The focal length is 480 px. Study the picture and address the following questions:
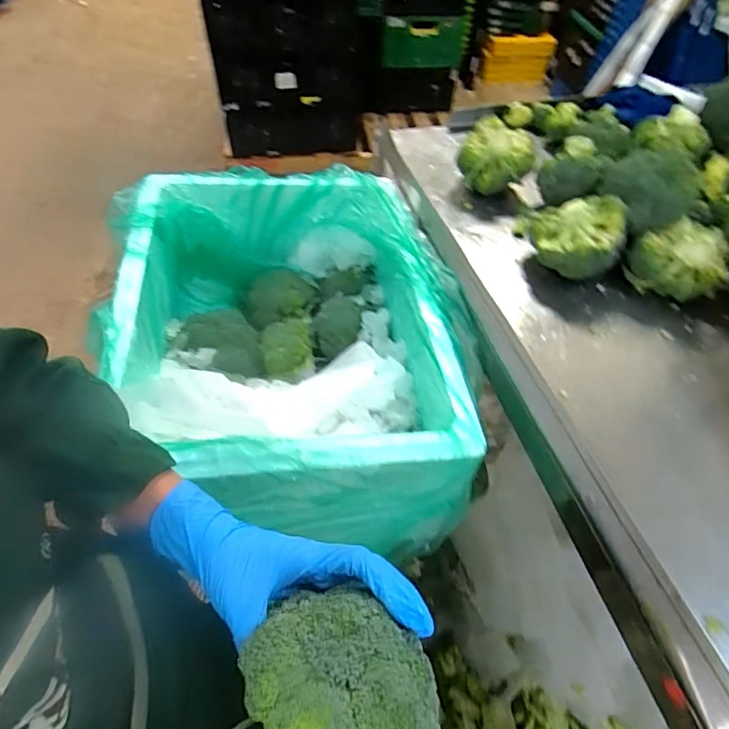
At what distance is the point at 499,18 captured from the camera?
1.668 meters

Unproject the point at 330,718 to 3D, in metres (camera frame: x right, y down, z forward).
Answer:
(-0.017, 0.172, 0.236)

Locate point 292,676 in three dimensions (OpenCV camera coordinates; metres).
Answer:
(-0.038, 0.163, 0.253)

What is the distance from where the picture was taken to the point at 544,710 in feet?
2.796

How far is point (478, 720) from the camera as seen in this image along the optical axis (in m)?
0.782

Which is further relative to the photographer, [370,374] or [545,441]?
[370,374]

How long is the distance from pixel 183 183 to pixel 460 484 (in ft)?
2.003

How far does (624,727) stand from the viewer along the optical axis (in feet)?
2.725

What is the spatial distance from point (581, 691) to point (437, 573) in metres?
0.297

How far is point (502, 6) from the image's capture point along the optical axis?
1.608 metres

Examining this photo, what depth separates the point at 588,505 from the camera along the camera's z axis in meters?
0.470

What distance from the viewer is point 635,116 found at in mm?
753

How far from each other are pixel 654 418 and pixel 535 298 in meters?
0.205

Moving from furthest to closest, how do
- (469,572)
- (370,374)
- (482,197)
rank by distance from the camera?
(469,572)
(482,197)
(370,374)

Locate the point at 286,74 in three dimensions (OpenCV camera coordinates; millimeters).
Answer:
(-265, -986, 1642)

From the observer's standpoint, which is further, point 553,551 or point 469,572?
point 469,572

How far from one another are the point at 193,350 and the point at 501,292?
44.3cm

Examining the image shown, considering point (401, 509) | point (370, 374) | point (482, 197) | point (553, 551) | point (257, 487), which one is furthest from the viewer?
point (553, 551)

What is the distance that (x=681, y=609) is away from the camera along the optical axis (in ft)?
1.289

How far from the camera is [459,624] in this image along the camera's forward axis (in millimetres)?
847

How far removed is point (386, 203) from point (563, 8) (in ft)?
4.276

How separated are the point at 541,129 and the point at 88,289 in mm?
1577

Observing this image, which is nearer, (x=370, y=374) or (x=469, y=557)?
(x=370, y=374)
